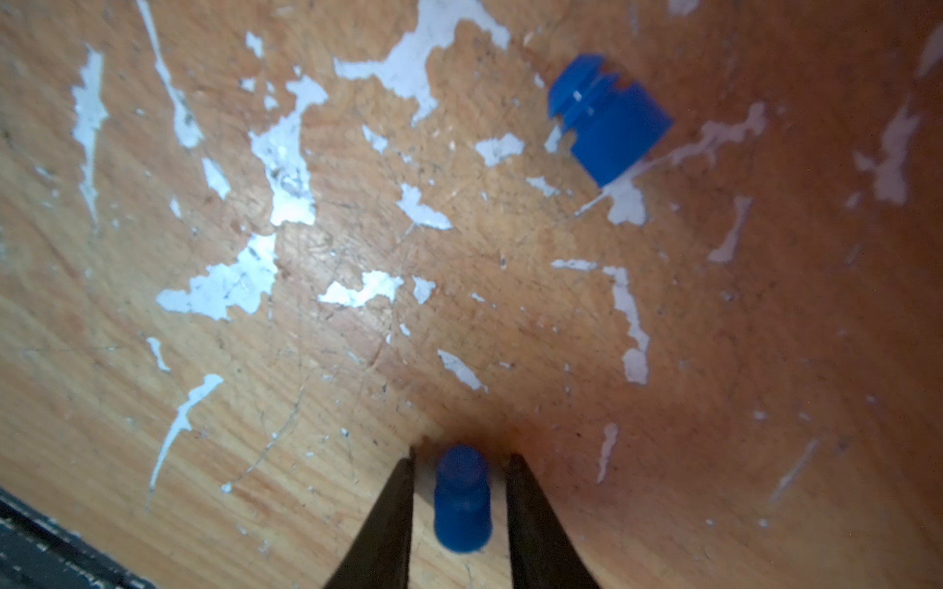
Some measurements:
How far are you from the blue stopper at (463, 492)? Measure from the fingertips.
0.4 in
